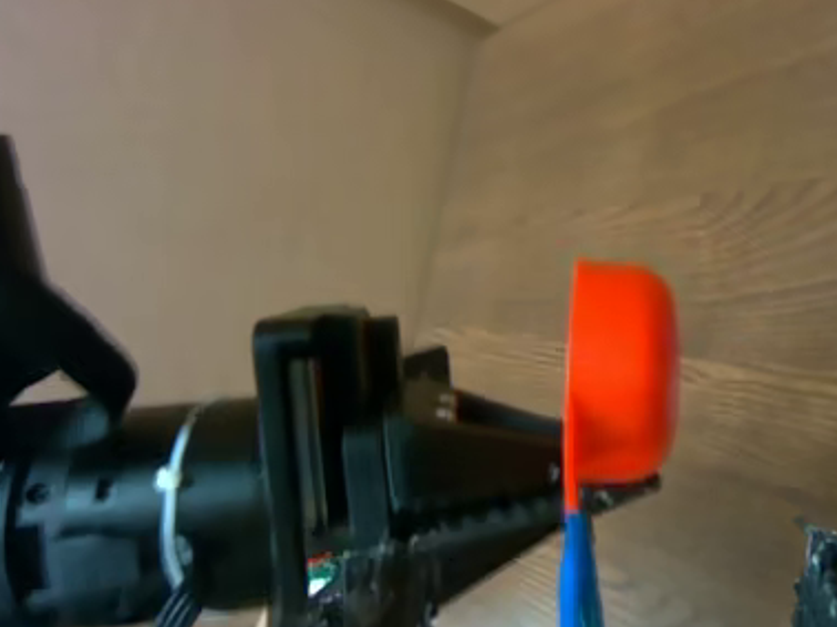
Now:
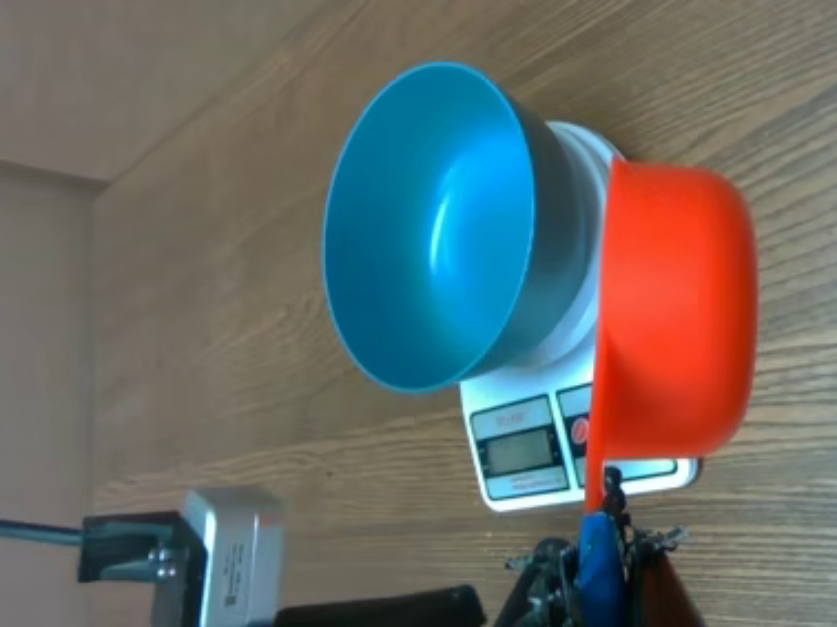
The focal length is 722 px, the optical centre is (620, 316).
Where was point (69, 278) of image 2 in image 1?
[443, 114]
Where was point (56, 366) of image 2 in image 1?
[413, 199]
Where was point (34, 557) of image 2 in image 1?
hidden
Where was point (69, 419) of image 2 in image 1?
[413, 254]
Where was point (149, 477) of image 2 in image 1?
[482, 335]
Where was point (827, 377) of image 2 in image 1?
out of view
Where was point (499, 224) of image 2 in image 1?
out of view
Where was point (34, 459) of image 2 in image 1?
[378, 284]
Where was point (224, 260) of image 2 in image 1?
[628, 126]
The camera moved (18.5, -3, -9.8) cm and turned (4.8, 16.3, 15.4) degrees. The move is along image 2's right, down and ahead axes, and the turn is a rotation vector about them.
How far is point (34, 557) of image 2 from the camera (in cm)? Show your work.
Match in image 1: hidden, so can't triangulate
Depth ~ 83.1 cm
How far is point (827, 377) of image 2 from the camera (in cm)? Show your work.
Match in image 1: out of view, so can't triangulate
Depth ~ 33.6 cm
